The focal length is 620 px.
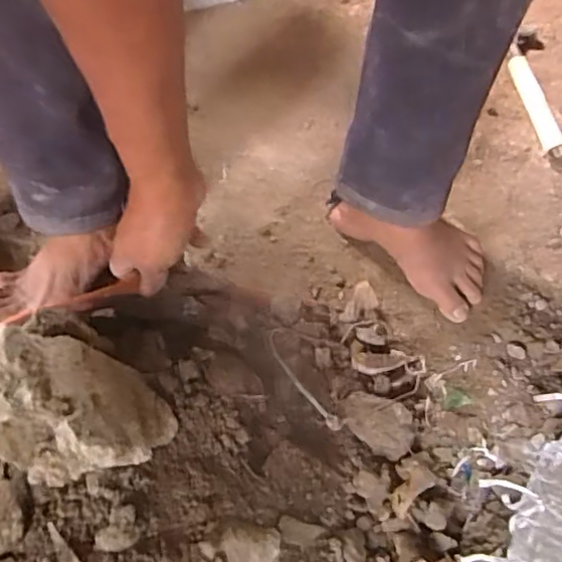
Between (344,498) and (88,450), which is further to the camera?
(344,498)

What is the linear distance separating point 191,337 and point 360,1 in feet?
2.377

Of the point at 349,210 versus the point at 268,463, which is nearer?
the point at 268,463

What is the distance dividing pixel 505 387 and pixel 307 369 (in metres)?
0.219

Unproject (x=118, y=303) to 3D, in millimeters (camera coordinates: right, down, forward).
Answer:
(-147, 22, 577)

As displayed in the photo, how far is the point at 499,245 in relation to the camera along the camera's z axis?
0.758 metres

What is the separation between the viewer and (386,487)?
0.544m

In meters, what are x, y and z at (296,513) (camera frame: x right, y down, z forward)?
(0.013, 0.200, 0.516)

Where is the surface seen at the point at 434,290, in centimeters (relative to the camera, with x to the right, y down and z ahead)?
(17.2, 1.1, 68.5)

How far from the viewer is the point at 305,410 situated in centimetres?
58.2

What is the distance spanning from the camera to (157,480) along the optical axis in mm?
467

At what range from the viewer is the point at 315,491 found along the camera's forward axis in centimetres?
52.9

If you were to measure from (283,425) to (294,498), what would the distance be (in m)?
0.066

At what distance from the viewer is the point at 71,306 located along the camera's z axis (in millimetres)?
552

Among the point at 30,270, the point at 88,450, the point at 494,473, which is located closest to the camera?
the point at 88,450

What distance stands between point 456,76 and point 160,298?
1.072 feet

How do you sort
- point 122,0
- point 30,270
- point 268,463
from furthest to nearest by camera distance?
point 30,270 → point 268,463 → point 122,0

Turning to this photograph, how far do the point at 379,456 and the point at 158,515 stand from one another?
219mm

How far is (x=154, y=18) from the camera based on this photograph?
39.4 cm

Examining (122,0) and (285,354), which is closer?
(122,0)

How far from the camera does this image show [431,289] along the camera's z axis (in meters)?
0.685

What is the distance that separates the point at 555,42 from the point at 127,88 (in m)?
0.782

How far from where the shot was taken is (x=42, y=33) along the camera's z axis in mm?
536
